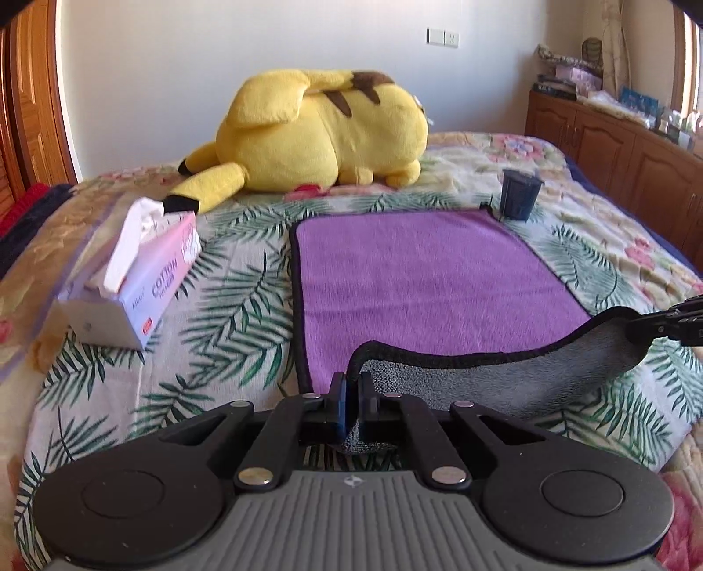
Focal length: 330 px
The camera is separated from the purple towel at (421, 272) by 30.9 centimetres.
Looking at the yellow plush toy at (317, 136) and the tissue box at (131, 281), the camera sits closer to the tissue box.
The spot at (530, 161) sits 75.8 centimetres from the camera.
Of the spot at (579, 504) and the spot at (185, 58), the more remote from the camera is the spot at (185, 58).
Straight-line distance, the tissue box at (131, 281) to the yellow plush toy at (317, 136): 38.6 centimetres.
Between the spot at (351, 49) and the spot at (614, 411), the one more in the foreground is the spot at (614, 411).
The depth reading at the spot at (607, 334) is 19.5 centimetres.
